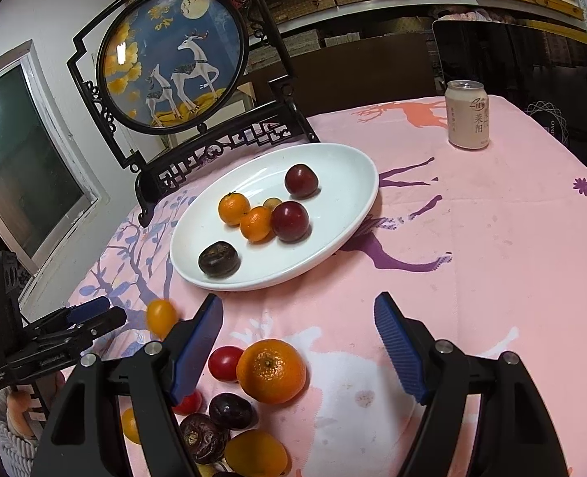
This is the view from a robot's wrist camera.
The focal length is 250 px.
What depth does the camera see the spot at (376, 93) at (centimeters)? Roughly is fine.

It's about 91 centimeters away.

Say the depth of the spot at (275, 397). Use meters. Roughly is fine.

It's roughly 0.13 meters from the lens.

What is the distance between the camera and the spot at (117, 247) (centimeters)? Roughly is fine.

The spot at (117, 247) sits about 44 centimeters away.

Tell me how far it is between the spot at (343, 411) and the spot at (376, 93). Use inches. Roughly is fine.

That's roughly 44 inches.

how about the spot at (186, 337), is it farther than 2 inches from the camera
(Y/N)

Y.

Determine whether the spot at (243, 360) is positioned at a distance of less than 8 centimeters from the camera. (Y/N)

N.

